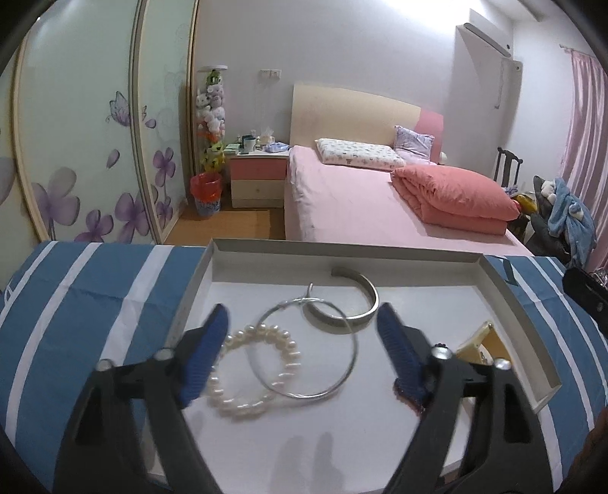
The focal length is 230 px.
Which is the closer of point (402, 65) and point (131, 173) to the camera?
point (131, 173)

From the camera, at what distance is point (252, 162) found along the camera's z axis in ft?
5.406

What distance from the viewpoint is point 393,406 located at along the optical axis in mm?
128

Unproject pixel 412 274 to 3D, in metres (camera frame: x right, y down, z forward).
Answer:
(0.120, 0.030, 0.236)

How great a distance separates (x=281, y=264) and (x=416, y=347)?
16.4cm

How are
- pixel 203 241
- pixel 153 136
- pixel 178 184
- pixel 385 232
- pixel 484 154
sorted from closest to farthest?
pixel 385 232, pixel 153 136, pixel 203 241, pixel 178 184, pixel 484 154

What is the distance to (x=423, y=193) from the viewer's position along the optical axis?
3.436 ft

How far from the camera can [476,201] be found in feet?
3.000

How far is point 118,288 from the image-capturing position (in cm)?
18.6

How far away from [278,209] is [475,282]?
5.686 feet

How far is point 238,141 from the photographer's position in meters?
1.822

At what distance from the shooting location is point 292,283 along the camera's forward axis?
22.1 cm

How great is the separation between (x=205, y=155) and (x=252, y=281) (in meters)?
1.839

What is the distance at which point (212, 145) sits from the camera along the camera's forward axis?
165.9 cm

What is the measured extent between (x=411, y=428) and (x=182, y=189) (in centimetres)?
206.2

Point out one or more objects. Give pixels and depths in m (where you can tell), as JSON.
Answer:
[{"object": "shallow white cardboard tray", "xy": [384, 255], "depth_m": 0.232}, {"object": "thin silver wire hoop", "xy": [306, 348]}, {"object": "blue-and-white striped cloth", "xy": [76, 304]}, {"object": "open silver cuff bangle", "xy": [352, 304]}, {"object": "white pearl bead bracelet", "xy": [255, 374]}]

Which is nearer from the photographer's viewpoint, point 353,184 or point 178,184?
point 353,184

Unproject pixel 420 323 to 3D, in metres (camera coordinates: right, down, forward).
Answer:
(0.110, 0.071, 0.190)
